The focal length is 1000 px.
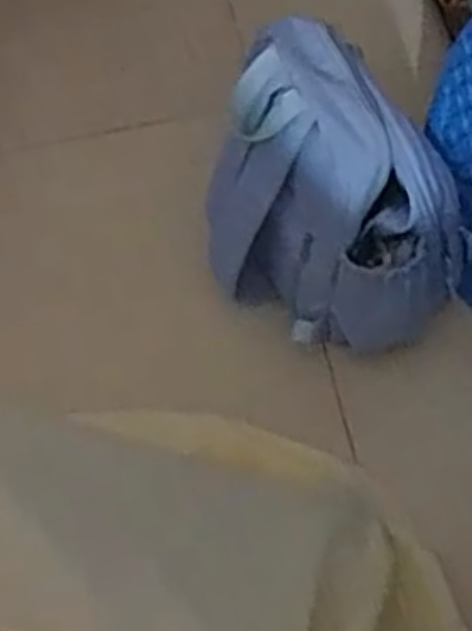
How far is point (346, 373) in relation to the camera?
1.13 metres

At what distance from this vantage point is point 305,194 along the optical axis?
0.97 m

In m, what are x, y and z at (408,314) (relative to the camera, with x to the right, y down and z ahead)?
(0.180, -0.001, 1.035)

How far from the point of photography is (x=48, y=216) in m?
1.45

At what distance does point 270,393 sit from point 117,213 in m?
0.40

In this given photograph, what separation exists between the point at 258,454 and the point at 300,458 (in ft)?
0.14

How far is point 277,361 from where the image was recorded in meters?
1.16

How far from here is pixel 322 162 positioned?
928 mm

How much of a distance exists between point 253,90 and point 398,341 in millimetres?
329

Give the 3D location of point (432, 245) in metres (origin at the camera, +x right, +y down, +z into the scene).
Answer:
(0.192, -0.068, 0.965)

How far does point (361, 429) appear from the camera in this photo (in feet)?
3.78

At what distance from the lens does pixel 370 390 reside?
112.8 cm

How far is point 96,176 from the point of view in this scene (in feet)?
4.61

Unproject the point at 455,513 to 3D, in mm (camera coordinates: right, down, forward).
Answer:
(248, 220, 1137)

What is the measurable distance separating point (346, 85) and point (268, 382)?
1.260 feet

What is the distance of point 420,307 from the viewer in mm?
1024
